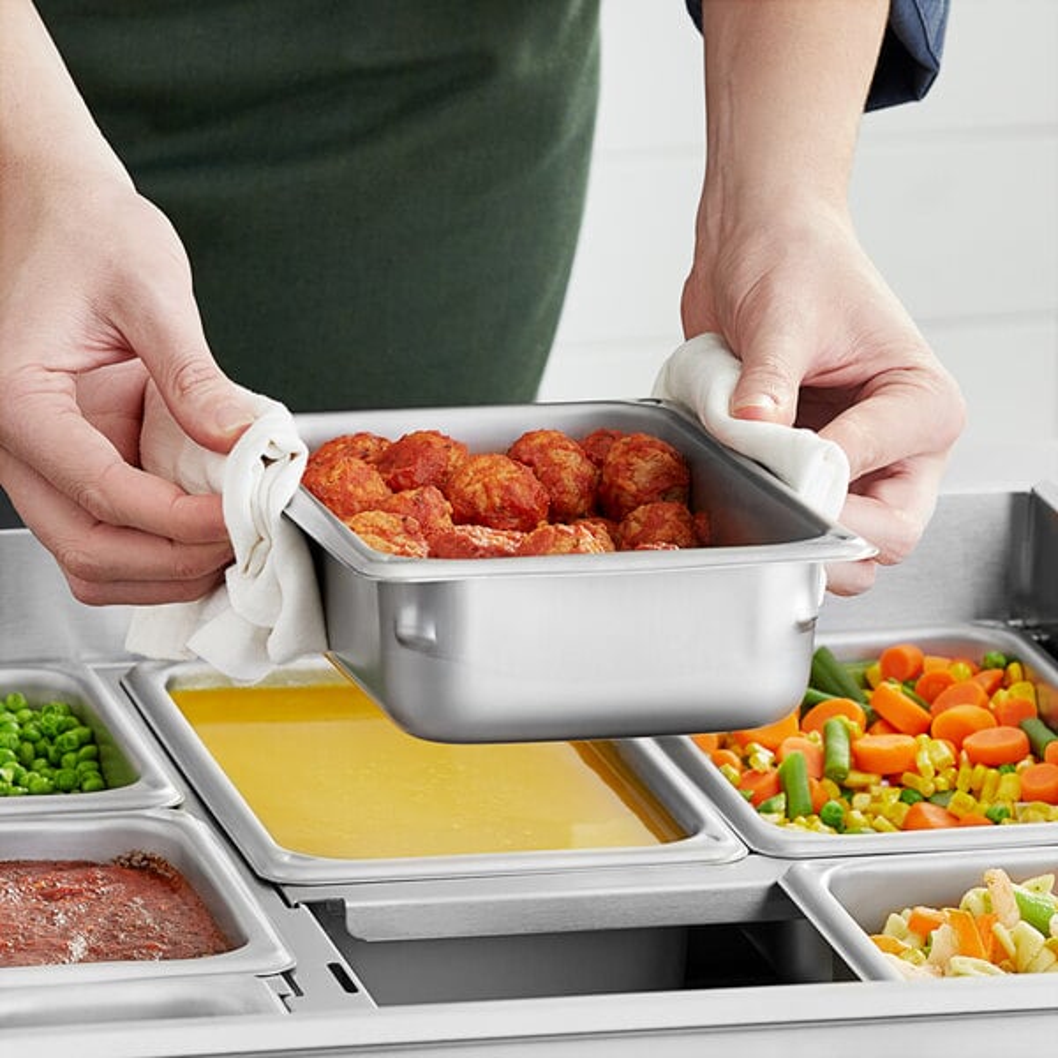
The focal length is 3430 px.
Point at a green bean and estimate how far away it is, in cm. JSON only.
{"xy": [796, 785], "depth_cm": 128.3}
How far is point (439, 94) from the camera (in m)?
1.56
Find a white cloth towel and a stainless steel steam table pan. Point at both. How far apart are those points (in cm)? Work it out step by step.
White cloth towel: pixel (260, 545), depth ≈ 107.6 cm
Stainless steel steam table pan: pixel (409, 866), depth ≈ 116.8 cm
Gap across the image ≈ 11.8 cm
Depth gap = 116.8 - 107.6 = 9.2 cm
Distance = sqrt(gap across the image^2 + depth gap^2) = sqrt(11.8^2 + 9.2^2) = 15.0 cm
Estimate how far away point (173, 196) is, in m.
1.54
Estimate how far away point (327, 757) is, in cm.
128.5
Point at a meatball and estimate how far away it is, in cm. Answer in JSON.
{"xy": [496, 494], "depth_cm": 111.8}
